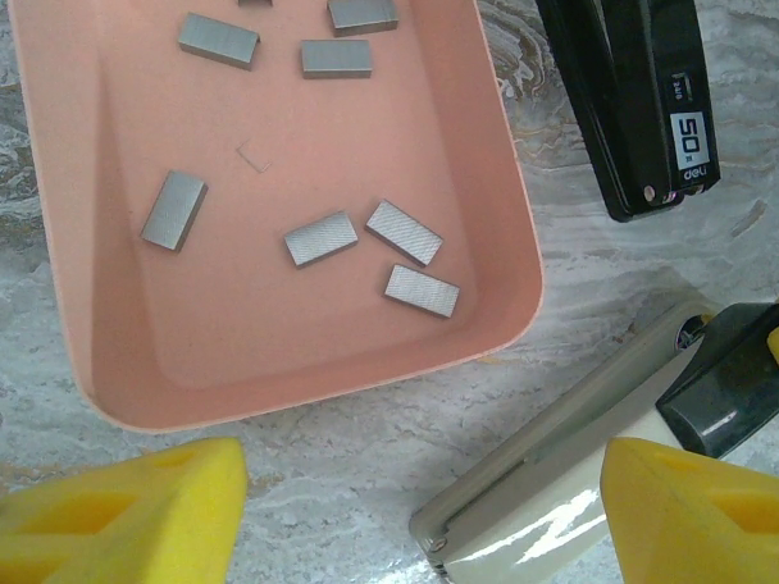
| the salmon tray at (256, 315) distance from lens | 7 inches. |
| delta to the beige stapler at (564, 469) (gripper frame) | Right by 2 inches, down by 2 inches, forward by 2 inches. |
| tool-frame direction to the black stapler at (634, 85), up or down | Up. |
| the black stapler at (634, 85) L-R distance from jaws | Right by 3 inches. |
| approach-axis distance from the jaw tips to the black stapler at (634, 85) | 5 inches. |
